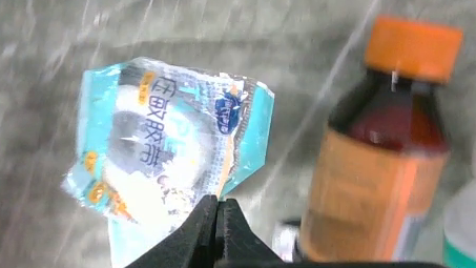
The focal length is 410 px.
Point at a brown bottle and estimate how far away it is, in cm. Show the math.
Pixel: (383, 156)
Opposite edges: (327, 129), (444, 161)
Size in pixels = sqrt((444 - 327)^2 + (161 - 129)^2) = 121 px
True size ≈ 3.9 cm
Distance from the camera = focal length * true size / size in pixels = 410 * 3.9 / 121 = 13.2 cm
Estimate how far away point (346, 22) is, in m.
0.161
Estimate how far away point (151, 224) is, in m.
0.182
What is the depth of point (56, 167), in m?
0.201
